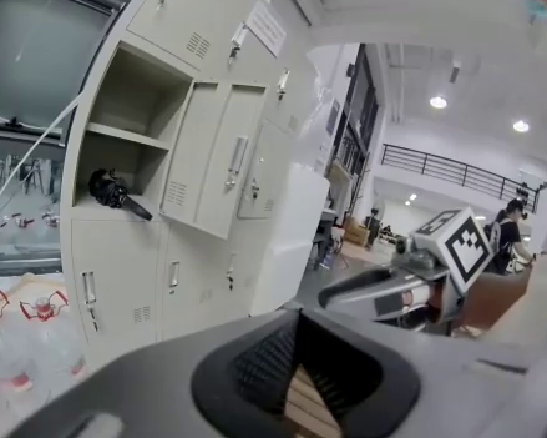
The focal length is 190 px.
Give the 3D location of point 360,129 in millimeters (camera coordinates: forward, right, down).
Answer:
(4223, 2188, -2312)

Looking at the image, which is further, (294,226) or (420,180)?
(420,180)

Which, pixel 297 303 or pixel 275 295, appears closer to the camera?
pixel 275 295

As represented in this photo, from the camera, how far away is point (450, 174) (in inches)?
174.04

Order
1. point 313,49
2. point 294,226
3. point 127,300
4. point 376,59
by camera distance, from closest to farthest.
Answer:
1. point 127,300
2. point 294,226
3. point 313,49
4. point 376,59

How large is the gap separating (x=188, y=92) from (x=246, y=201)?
476mm

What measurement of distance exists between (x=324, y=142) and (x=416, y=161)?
5035 millimetres

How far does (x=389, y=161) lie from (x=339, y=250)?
462.0 centimetres

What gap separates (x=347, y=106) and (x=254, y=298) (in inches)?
138.88

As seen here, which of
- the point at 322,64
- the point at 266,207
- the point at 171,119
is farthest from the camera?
the point at 322,64

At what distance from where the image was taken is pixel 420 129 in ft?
15.97

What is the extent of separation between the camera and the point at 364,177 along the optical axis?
5.07 meters

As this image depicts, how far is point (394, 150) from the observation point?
5416 mm

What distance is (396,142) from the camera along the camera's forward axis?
534.7 centimetres

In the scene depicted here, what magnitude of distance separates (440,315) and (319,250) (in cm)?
209.5

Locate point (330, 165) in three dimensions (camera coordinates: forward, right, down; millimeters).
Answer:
(2601, 827, -788)

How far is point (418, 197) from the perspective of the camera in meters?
5.08

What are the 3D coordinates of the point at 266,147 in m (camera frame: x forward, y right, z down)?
(0.825, -0.037, -0.323)

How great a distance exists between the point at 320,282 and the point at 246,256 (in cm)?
135.1

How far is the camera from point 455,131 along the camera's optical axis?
4143 millimetres

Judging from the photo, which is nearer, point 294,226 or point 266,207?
point 266,207

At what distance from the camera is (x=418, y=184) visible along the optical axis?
505.8 cm

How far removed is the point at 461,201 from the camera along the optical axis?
4.21m
